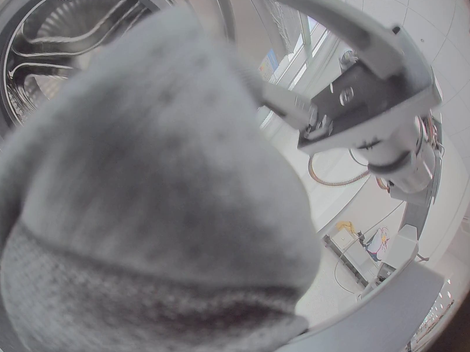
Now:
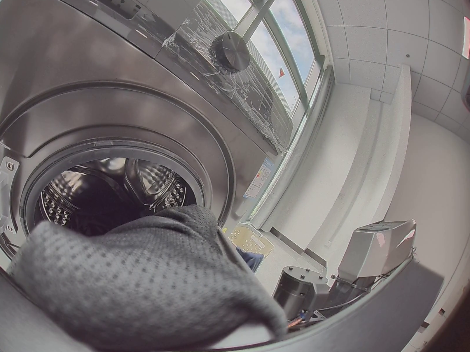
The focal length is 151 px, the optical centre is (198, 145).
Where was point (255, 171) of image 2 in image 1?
[258, 60]
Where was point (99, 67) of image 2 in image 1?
out of view
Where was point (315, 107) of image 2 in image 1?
[318, 58]
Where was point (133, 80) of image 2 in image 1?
out of view
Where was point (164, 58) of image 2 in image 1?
out of view
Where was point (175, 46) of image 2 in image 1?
out of view
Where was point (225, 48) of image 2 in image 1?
out of view
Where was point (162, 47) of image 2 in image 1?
out of view
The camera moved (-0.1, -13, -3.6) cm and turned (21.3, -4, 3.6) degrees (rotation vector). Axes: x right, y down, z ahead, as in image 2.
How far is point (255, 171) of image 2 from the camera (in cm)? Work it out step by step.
In image 1: (258, 60)
Lens distortion: too large to triangulate
Estimated depth ≈ 33.0 cm
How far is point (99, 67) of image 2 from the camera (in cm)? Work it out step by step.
In image 1: out of view, so can't triangulate
Estimated depth ≈ 12.7 cm
